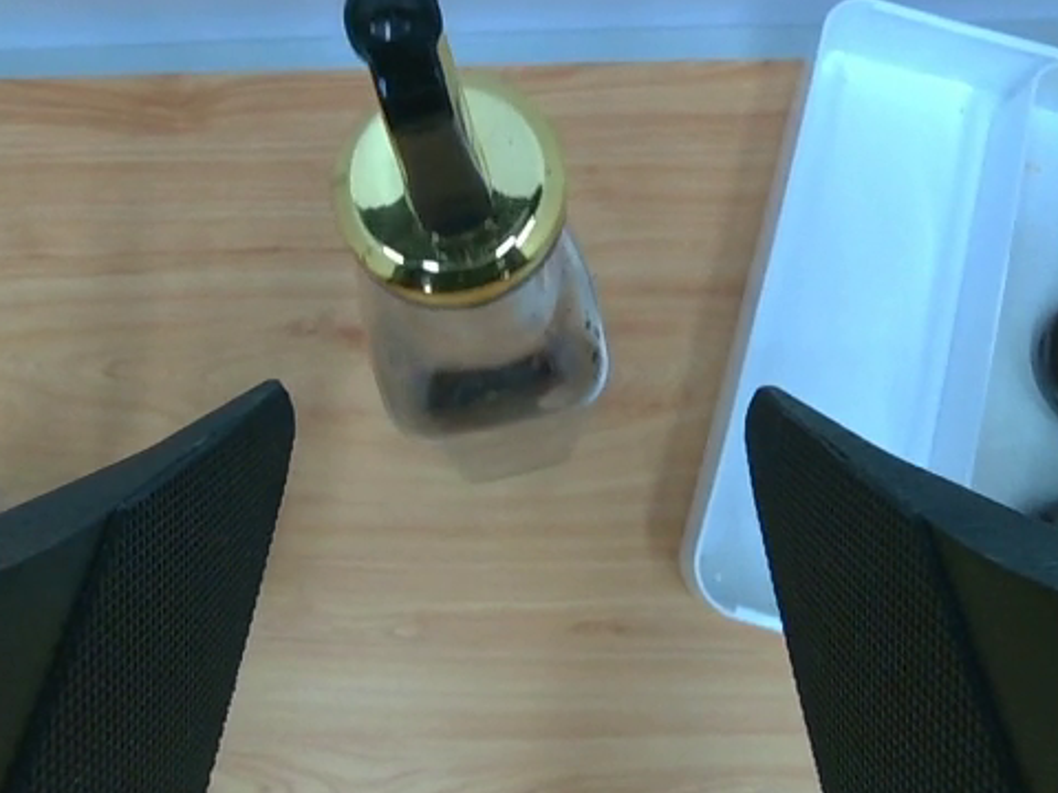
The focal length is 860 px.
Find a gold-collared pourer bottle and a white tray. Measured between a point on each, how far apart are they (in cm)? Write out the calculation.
Gold-collared pourer bottle: at (481, 318), depth ≈ 13.6 cm
White tray: at (973, 179), depth ≈ 39.9 cm
Difference across the image ≈ 22.4 cm
Depth difference = 39.9 - 13.6 = 26.3 cm
Straight-line distance = √(difference across the image² + depth difference²) = √(22.4² + 26.3²) = 34.5 cm
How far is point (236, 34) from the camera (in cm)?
43.7
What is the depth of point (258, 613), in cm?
35.6
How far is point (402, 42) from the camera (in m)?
0.09
